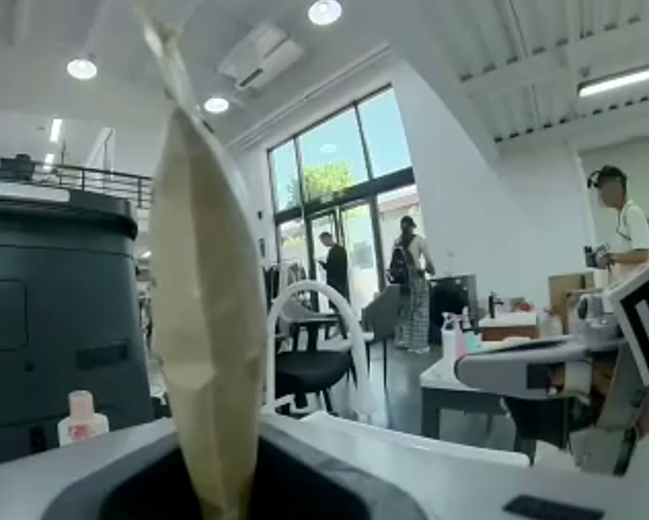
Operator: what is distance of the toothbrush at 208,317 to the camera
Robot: About 0.06 metres.
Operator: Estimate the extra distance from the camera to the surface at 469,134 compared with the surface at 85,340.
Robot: About 3.02 metres.
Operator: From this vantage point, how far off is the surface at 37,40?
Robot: About 3.00 metres.
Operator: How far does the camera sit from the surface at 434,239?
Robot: About 4.92 metres.
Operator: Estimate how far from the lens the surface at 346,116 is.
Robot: About 5.77 metres.
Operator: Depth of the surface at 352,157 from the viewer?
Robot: About 5.77 metres.
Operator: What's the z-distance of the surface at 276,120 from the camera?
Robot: About 6.01 metres.
